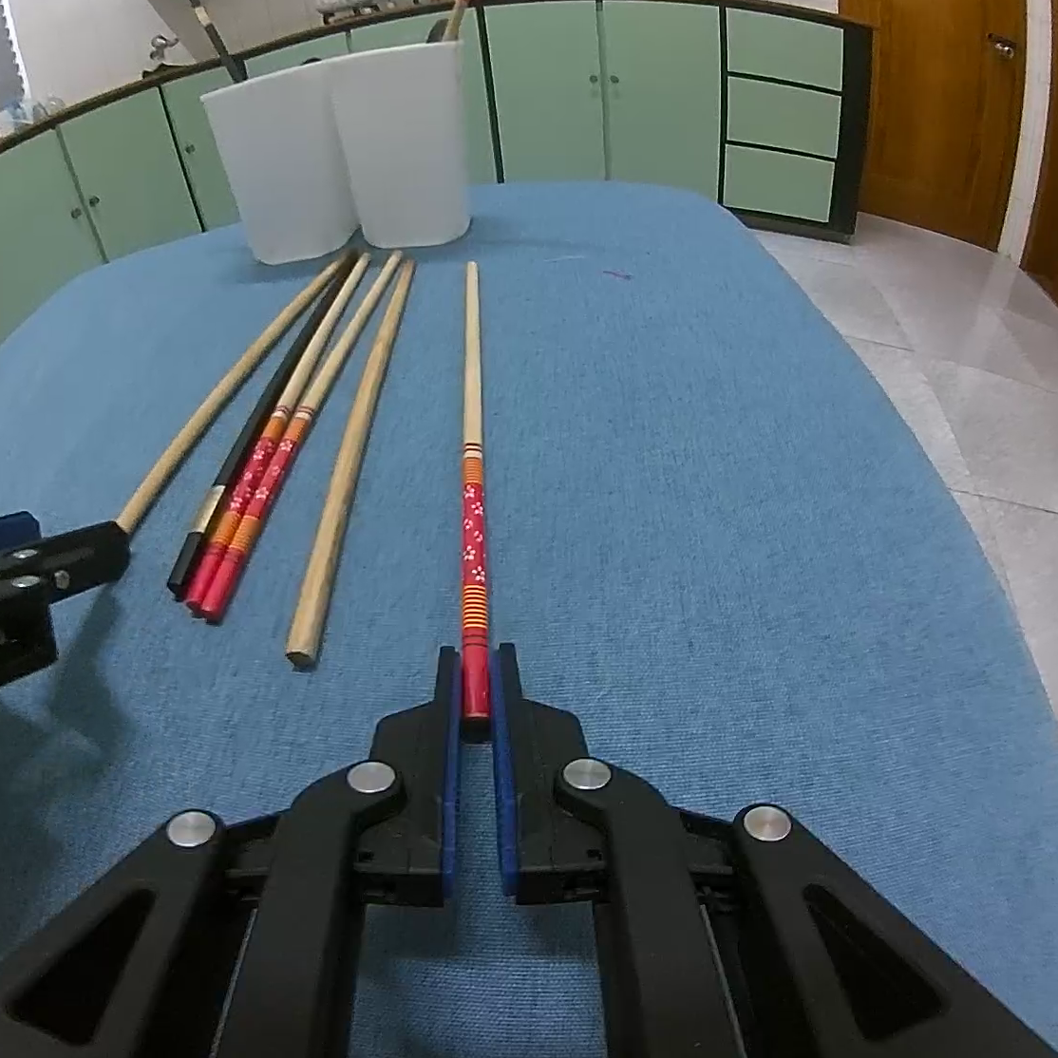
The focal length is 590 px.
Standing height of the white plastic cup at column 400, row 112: 4.4 inches
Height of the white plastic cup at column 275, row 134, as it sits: 4.4 inches
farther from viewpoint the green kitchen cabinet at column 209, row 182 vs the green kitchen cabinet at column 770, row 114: The green kitchen cabinet at column 209, row 182
